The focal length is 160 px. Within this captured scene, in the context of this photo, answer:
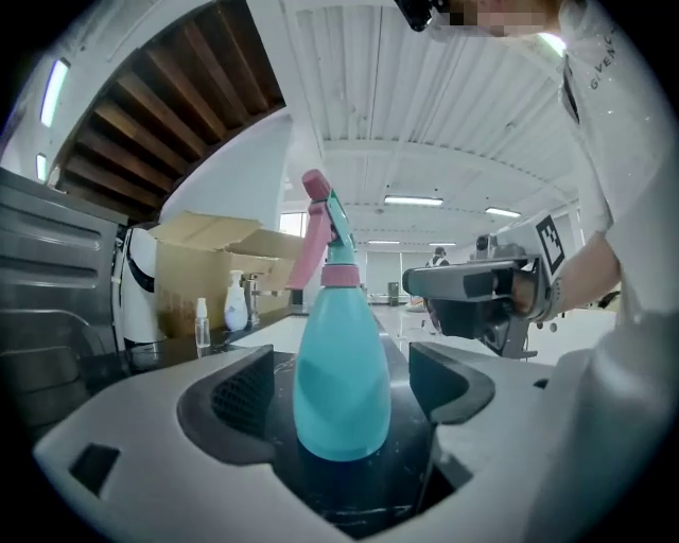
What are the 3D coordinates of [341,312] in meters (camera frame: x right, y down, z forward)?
(-0.001, 0.030, 0.108)

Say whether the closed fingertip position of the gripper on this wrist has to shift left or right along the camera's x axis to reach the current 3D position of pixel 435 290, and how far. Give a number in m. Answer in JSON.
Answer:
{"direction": "right", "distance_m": 0.064}

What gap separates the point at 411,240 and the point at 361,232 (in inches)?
49.88

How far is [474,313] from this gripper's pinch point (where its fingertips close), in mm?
147

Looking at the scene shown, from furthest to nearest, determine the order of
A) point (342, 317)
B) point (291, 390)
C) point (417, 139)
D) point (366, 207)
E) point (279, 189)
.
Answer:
point (366, 207) > point (417, 139) > point (279, 189) > point (291, 390) > point (342, 317)

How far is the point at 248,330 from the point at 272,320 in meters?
0.15

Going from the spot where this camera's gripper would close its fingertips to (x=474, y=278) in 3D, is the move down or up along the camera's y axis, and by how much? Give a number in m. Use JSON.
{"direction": "up", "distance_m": 0.046}

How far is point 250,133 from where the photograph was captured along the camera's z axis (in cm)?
130.7

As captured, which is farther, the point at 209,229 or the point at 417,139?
the point at 417,139

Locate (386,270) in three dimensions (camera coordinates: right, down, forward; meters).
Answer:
(1.078, 0.061, 3.777)

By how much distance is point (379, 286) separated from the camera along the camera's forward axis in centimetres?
375.3

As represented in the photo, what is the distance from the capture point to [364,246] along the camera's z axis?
384.1 cm

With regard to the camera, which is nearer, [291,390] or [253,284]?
[291,390]

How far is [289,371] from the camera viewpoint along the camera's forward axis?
21.5 cm

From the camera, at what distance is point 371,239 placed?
384.9cm

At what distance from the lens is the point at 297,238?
1134 mm

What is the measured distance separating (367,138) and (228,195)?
6.089 feet

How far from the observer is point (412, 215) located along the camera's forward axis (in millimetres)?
3594

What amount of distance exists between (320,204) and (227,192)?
1707mm

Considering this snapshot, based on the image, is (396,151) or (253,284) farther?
(396,151)

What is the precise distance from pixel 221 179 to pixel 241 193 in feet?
1.26

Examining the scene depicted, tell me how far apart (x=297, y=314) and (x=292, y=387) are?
1.892 ft

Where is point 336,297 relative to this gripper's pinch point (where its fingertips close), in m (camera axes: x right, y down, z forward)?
(-0.012, -0.032, 0.004)

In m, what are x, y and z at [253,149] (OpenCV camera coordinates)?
(-0.899, -1.212, 1.274)

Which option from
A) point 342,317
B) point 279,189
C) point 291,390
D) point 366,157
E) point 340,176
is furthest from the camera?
point 340,176

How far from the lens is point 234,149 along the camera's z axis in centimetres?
129.9

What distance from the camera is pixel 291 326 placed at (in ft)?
1.77
